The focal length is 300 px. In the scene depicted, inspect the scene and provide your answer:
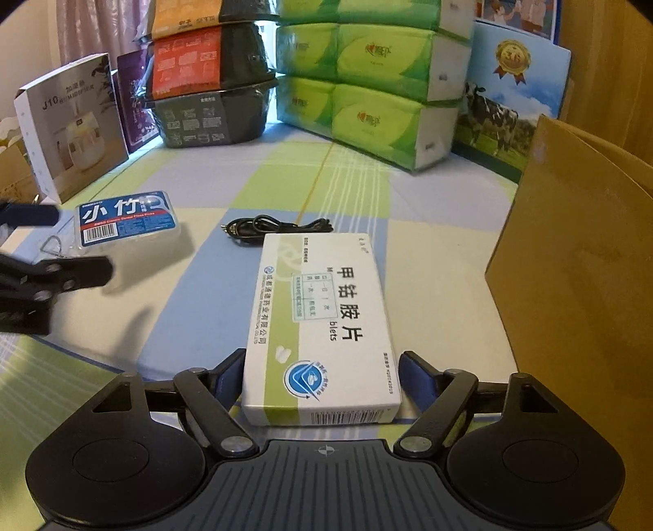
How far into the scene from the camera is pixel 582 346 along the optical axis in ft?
0.33

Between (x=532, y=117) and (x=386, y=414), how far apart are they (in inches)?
14.50

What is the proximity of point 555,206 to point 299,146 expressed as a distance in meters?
0.33

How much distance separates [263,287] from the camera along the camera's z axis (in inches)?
5.93

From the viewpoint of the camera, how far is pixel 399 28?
0.22 metres

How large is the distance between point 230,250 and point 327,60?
27.7 cm

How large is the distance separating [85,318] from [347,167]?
300 mm

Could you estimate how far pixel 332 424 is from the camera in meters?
0.12

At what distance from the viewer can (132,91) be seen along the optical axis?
0.33 meters

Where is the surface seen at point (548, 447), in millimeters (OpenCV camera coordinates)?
(48, 36, 46)

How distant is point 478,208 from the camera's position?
281mm

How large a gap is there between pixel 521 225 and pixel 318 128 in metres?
0.32

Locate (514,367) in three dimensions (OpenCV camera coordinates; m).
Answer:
(0.118, 0.053, 0.160)

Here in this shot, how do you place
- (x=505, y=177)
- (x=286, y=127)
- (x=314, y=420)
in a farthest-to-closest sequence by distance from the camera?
(x=286, y=127), (x=505, y=177), (x=314, y=420)

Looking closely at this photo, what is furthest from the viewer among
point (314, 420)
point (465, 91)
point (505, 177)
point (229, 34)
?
point (505, 177)

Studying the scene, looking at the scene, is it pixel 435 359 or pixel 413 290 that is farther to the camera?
pixel 413 290

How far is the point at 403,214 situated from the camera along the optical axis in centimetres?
26.6

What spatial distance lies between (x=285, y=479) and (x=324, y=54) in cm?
41.6

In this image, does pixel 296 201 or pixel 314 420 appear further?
pixel 296 201

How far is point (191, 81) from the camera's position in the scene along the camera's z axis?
30.0 centimetres

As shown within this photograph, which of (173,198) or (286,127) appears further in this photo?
(286,127)

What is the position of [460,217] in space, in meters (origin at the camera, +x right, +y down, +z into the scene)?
(0.129, -0.062, 0.267)

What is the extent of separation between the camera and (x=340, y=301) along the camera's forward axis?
5.75 inches
